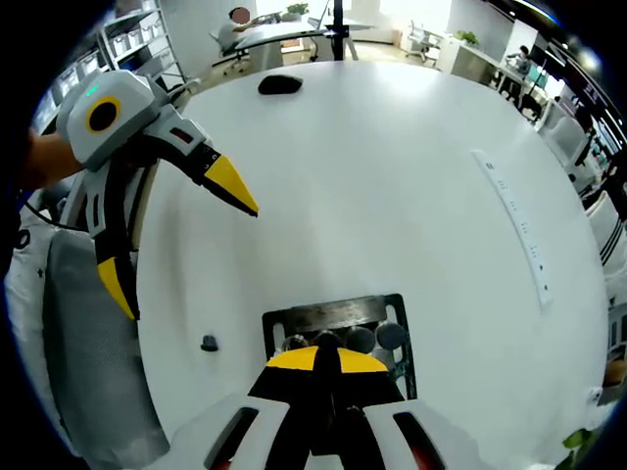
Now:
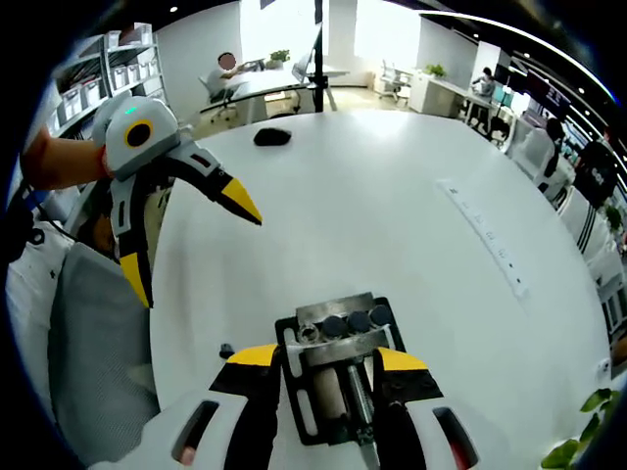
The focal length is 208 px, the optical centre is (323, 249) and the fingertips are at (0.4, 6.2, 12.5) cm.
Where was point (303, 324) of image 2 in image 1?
[291, 330]
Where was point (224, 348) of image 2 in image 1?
[207, 340]
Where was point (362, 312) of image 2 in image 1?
[369, 327]
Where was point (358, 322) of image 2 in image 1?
[361, 343]
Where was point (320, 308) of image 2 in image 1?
[316, 313]
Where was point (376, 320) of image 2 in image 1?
[385, 344]
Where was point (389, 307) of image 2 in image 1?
[403, 311]
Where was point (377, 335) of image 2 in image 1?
[384, 354]
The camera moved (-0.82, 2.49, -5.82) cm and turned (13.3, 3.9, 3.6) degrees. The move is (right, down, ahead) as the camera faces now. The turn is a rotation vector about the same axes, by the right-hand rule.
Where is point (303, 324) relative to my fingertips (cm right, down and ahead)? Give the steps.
Same point in image 1: (291, 330)
Lens distortion: small
With the camera's turn undone = (291, 330) rotated by (-13.3, -3.9, -3.6) degrees = (279, 397)
Parallax in y = 397 − 324 = 73 px
Pixels from centre = 397 − 249 = 148 px
Depth = (focal length × move down − pixels from centre × move ahead) ÷ parallax = (208 × 2.49 − 148 × (-5.82)) ÷ 73 = (517.92 − (-861.36)) ÷ 73 = 1379.28 ÷ 73 = 18.9 cm
Right of the camera ≈ -1.9 cm
Down from the camera ≈ 7.2 cm
Offset = (right, down, depth) − fingertips = (-1.9, 7.2, 18.9) − (0.4, 6.2, 12.5) = (-2.3, 1.0, 6.4) cm
Between the fingers? no
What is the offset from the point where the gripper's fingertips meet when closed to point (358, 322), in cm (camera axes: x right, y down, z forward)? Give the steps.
Same point in image 1: (361, 343)
Lens distortion: small
With the camera's turn undone = (361, 343) rotated by (-13.3, -3.9, -3.6) degrees = (359, 405)
Parallax in y = 405 − 322 = 83 px
Pixels from centre = 405 − 249 = 156 px
Depth = (focal length × move down − pixels from centre × move ahead) ÷ parallax = (208 × 2.49 − 156 × (-5.82)) ÷ 83 = (517.92 − (-907.92)) ÷ 83 = 1425.84 ÷ 83 = 17.2 cm
Right of the camera ≈ 3.0 cm
Down from the camera ≈ 6.4 cm
Offset = (right, down, depth) − fingertips = (3.0, 6.4, 17.2) − (0.4, 6.2, 12.5) = (2.6, 0.2, 4.7) cm
Between the fingers? no
